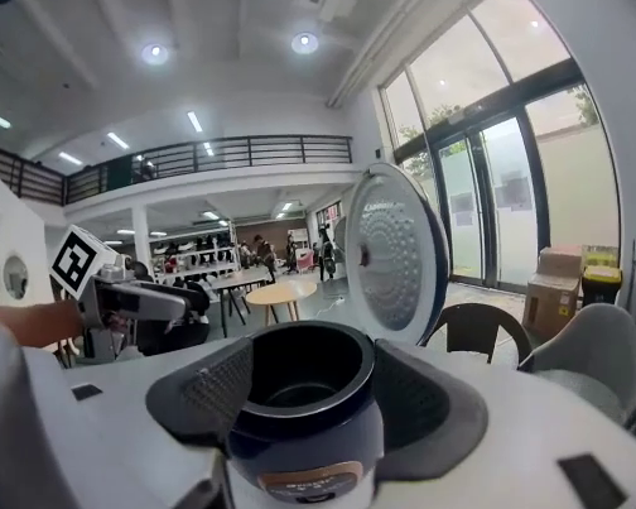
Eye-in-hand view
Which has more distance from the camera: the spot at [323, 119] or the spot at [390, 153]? Probably the spot at [323, 119].
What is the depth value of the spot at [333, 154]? The spot at [333, 154] sits about 5.35m away.
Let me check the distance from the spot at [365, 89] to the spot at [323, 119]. Looks like 1.54m.
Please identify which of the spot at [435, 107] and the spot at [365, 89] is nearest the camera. Looks like the spot at [435, 107].
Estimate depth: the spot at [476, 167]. Roughly 2.50m from the viewpoint.
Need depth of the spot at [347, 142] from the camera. Somewhere near 5.44m.
